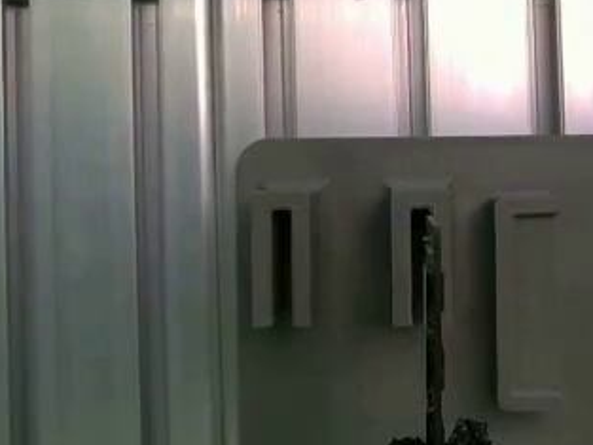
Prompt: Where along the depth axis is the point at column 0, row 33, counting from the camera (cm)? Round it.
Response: 23

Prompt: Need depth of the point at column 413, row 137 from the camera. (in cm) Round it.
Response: 21

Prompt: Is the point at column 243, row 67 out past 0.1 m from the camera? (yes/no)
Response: yes

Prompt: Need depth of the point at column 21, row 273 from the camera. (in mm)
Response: 234

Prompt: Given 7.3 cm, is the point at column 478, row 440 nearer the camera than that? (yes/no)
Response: no

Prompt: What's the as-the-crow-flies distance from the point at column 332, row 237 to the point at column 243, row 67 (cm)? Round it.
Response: 6

